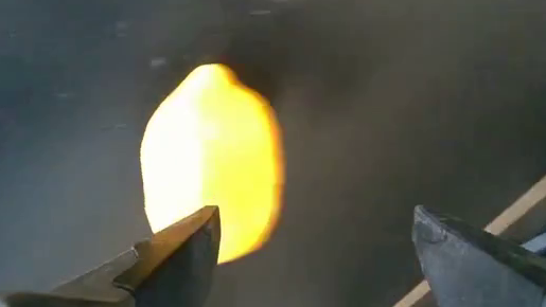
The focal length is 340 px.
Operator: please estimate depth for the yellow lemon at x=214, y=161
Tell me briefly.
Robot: Somewhere near 12.9 centimetres.
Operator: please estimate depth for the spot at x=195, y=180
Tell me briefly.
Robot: Somewhere near 13.0 centimetres.
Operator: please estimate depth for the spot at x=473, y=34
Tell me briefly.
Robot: Somewhere near 15.2 centimetres.
